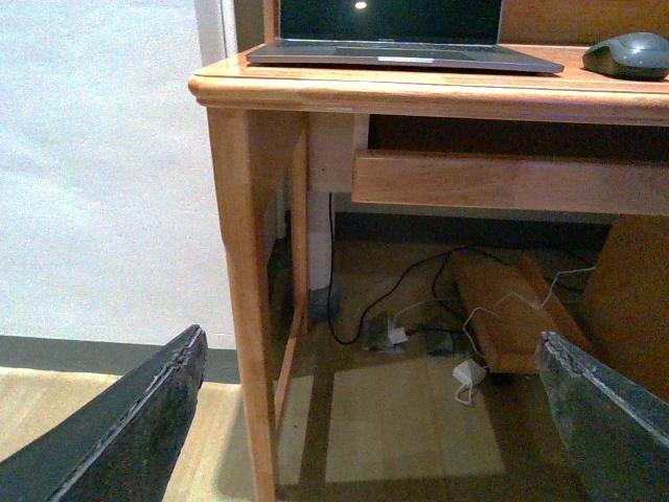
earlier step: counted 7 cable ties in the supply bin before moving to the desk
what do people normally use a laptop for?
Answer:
it's used for computing tasks like typing, browsing the web and running programs.
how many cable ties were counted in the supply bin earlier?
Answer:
there were 7 cable ties counted in the supply bin.
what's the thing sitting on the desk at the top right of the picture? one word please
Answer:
mouse
How big is the sideways gap from the hand to the mouse at (628,53), and which way?
Answer:
10.5 in right
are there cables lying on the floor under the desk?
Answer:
yes, there are some
